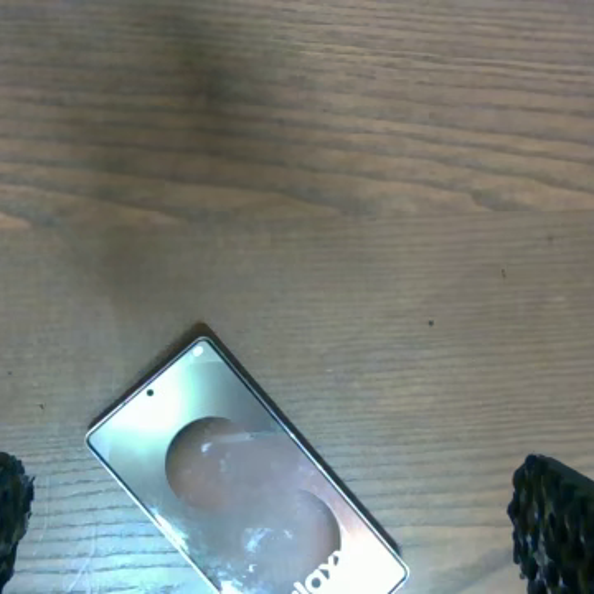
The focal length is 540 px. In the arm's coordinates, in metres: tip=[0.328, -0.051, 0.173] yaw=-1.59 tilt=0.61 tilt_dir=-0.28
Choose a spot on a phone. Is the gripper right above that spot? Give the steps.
Phone: at (195, 443)
Where the gripper would land: (210, 411)
Error right in the image ≈ -0.007 m
Error up in the image ≈ -0.015 m
Image right, in the arm's axes = (cos(yaw), sin(yaw)) = (cos(-1.59), sin(-1.59)) = (-0.019, -1.000)
Image up, in the arm's axes = (-sin(yaw), cos(yaw)) = (1.000, -0.019)
Move = error right · image right + error up · image up = -0.007 · (-0.019, -1.000) + (-0.015) · (1.000, -0.019) = (-0.015, 0.007) m
Target = tip + move = (0.328, -0.051) + (-0.015, 0.007) = (0.313, -0.044) m
Distance to move = √((-0.015)² + 0.007²) = 0.017 m
Lined up (within 0.02 m)? 0.017 < 0.02, so yes
